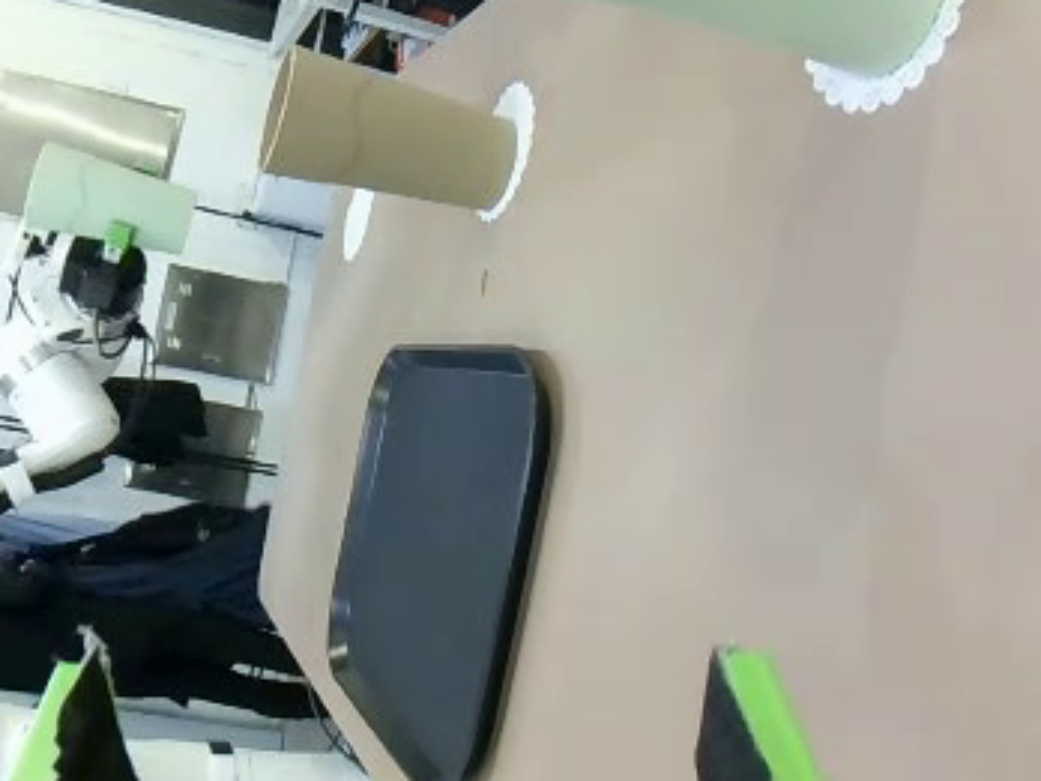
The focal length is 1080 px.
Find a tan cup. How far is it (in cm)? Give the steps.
Location: (345, 124)
Opposite edges: (378, 190), (405, 83)
Span in the image = √((405 − 378)² + (190 − 83)²) = 110 px
Actual span ≈ 7.1 cm
Depth = focal length × actual span / span in the image = 1080 × 7.1 / 110 = 69.7 cm
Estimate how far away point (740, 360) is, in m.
0.409
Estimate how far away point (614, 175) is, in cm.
54.8
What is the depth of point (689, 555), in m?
0.419
